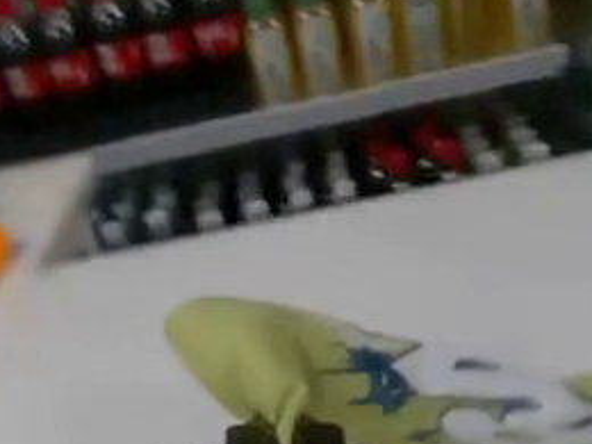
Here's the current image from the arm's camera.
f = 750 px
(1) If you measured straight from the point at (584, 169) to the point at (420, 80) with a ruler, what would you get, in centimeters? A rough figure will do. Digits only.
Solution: 52
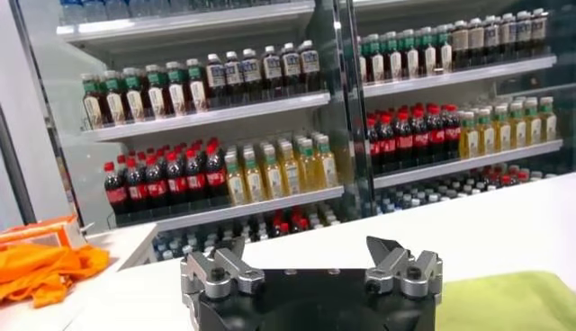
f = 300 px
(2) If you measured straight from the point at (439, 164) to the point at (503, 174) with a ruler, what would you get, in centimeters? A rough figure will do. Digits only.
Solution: 40
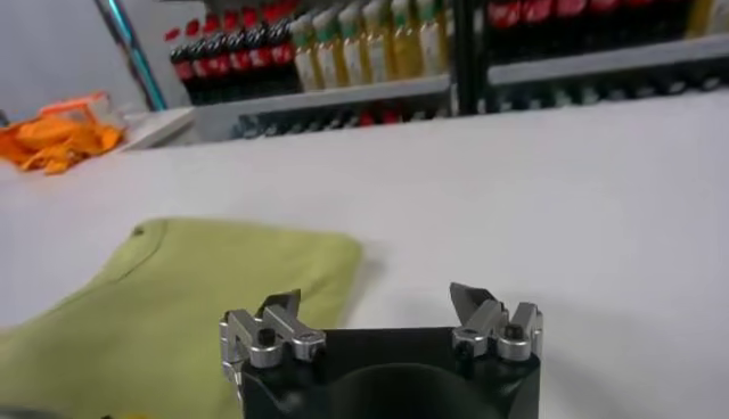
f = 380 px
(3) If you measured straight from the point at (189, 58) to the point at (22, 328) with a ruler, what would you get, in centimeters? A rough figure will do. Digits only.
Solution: 107
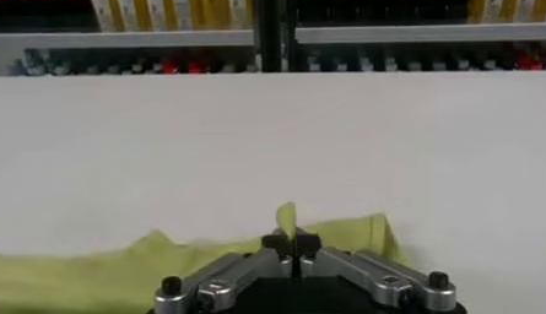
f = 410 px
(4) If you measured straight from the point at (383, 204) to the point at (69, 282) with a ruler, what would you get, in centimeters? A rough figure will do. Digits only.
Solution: 23
